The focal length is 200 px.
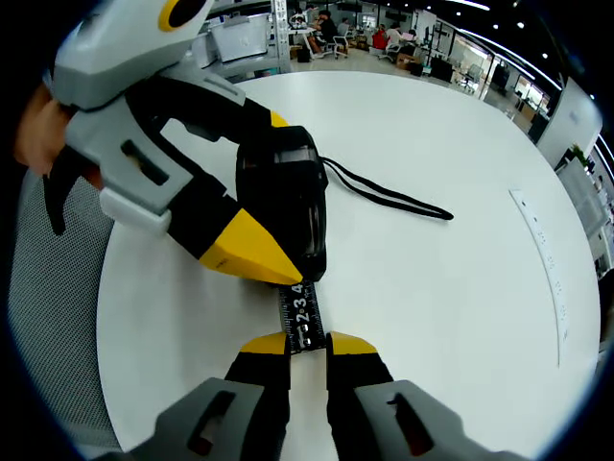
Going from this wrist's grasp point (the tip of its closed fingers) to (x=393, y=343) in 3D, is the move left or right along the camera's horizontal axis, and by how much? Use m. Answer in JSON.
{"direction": "right", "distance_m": 0.055}

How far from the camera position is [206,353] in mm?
118

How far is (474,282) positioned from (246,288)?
0.198 m

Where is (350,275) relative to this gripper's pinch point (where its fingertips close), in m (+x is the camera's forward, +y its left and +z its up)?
(0.022, -0.026, 0.034)

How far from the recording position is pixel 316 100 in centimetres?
28.8

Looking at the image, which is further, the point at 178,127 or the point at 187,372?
the point at 178,127

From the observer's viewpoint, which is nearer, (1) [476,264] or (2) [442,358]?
(2) [442,358]

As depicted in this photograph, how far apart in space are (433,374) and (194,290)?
0.199 metres

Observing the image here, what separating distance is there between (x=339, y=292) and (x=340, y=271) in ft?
0.053

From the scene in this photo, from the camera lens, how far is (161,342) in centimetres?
11.8

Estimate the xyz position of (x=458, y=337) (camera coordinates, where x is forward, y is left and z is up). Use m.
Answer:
(0.116, -0.119, -0.081)

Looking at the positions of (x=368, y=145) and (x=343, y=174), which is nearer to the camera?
(x=343, y=174)

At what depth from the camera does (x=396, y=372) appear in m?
0.110

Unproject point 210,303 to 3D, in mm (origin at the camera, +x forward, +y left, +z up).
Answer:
(137, 77, -51)

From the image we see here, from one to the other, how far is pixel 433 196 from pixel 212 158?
0.260 meters

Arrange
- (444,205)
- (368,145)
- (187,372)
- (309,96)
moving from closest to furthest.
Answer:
(187,372), (444,205), (368,145), (309,96)

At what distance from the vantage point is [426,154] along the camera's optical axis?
8.56 inches

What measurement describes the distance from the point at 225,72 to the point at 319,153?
2.967ft

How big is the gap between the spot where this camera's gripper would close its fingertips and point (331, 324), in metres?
0.012

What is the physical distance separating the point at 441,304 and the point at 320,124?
25.3cm

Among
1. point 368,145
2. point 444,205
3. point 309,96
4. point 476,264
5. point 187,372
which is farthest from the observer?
point 309,96

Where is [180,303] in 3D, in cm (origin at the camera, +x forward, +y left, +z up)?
(13.6, 10.7, -5.5)

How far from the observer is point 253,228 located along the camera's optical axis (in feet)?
0.263

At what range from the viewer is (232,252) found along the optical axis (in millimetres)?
72

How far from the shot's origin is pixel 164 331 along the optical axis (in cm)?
12.3

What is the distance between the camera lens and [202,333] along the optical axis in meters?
0.125

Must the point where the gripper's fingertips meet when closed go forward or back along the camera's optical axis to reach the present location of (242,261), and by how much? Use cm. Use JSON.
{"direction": "back", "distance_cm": 4.8}
